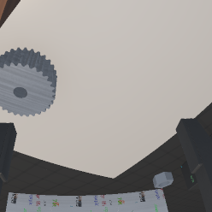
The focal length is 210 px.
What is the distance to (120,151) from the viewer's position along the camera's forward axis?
174 mm

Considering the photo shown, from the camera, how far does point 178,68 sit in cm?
12.1

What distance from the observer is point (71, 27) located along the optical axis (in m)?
0.094

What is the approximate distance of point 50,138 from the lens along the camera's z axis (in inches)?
5.96

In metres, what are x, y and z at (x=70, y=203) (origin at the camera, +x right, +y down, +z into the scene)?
(-0.038, 0.116, 0.229)

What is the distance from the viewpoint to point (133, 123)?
15.0 cm

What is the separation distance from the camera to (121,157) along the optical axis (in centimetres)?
18.2

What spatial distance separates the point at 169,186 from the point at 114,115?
6.74 inches

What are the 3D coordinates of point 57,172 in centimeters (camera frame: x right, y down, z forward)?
(-4.4, 6.4, 19.1)

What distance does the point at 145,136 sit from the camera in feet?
0.537

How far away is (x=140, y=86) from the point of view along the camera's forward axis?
12.7 centimetres
